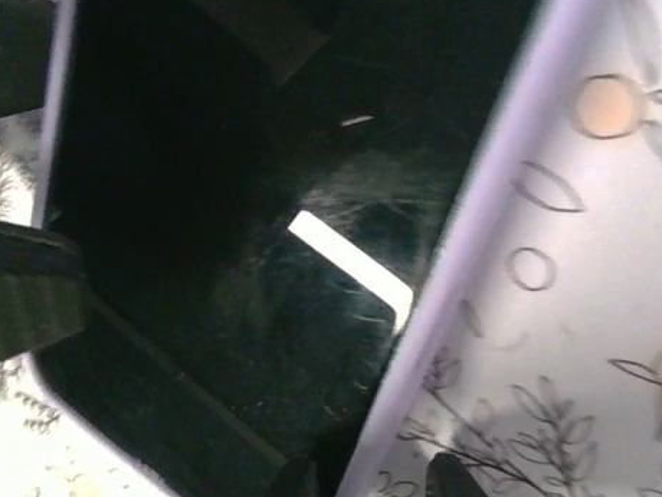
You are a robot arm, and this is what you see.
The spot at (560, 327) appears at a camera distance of 8.2cm.
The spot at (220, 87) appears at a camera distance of 9.2cm.
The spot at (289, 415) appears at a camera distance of 9.8cm.
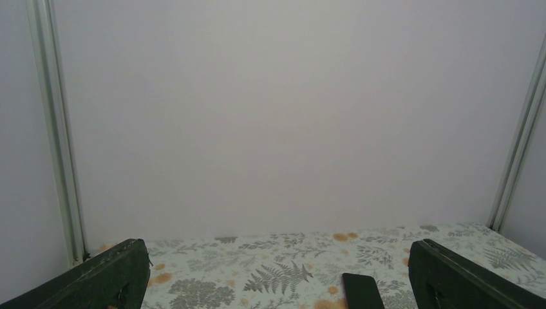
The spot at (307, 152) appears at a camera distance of 70.4cm.
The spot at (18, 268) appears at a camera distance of 46.4cm.
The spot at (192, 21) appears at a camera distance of 56.8cm.
